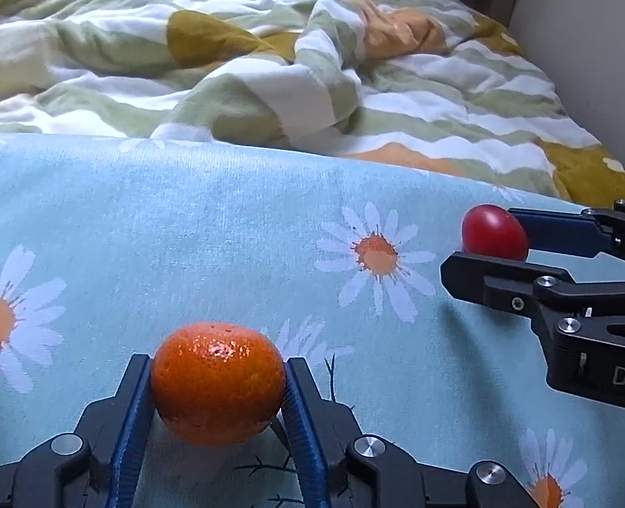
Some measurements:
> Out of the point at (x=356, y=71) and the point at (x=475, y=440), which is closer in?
It looks like the point at (x=475, y=440) is nearer.
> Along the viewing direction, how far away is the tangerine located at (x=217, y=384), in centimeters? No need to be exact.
10 cm or so.
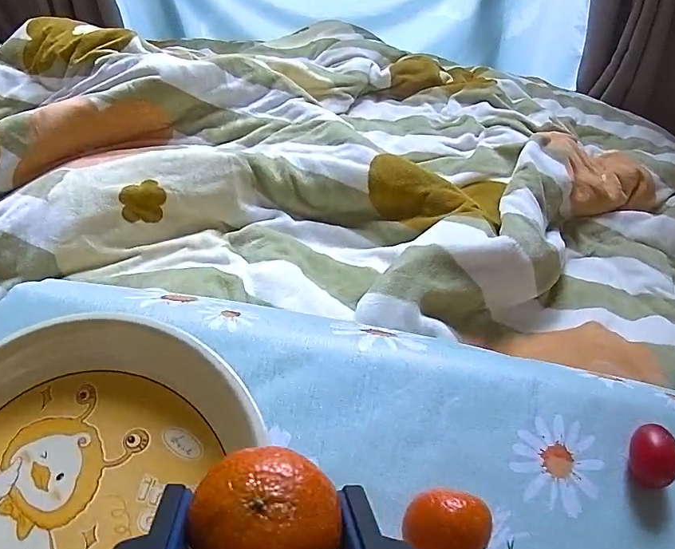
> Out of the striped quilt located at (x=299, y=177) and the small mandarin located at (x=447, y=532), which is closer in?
It looks like the small mandarin is nearer.
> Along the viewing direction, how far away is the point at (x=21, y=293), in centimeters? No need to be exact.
30 cm or so.
